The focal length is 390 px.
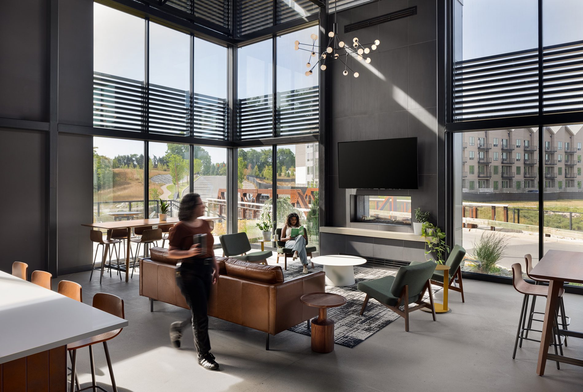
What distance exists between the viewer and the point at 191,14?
8.95m

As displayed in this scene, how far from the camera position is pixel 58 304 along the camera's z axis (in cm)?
256

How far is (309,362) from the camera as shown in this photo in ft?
11.7

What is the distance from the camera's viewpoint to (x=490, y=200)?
659cm

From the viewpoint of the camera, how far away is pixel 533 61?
20.3 ft

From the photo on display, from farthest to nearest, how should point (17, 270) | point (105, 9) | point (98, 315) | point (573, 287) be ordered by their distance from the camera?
point (105, 9) > point (573, 287) > point (17, 270) > point (98, 315)

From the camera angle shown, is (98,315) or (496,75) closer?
(98,315)

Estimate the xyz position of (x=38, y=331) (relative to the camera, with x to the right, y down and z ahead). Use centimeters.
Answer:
(-135, 72, 208)

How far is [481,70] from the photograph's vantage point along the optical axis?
6.61 metres

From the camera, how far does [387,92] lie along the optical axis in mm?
7559

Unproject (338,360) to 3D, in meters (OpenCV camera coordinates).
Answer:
(0.44, 1.53, 3.63)

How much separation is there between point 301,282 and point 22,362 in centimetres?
251

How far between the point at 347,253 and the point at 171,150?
454 cm

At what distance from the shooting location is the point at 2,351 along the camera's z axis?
1.81 meters

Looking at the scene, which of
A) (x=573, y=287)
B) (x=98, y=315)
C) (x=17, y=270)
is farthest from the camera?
(x=573, y=287)

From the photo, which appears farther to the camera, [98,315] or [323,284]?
[323,284]

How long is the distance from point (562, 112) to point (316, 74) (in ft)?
15.3

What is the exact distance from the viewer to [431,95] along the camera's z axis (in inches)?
276

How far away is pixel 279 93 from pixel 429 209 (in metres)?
4.43

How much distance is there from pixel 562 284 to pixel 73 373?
3926 millimetres

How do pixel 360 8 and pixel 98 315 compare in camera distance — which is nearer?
pixel 98 315

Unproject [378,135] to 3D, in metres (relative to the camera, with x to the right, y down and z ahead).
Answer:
(1.72, -1.20, 7.69)

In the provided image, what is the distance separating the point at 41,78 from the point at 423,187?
7038 millimetres
